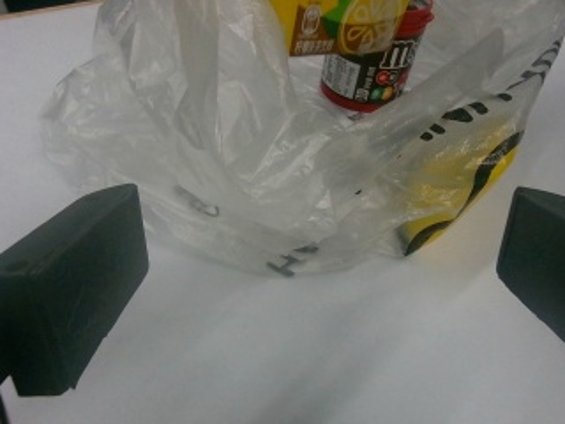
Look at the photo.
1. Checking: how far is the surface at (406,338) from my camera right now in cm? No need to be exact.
17
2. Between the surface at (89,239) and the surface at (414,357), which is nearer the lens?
surface at (89,239)
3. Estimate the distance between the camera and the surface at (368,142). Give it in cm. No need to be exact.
17
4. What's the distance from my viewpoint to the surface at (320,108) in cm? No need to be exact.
28
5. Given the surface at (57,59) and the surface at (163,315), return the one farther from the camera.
surface at (57,59)
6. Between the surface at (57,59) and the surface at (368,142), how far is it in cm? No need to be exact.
27
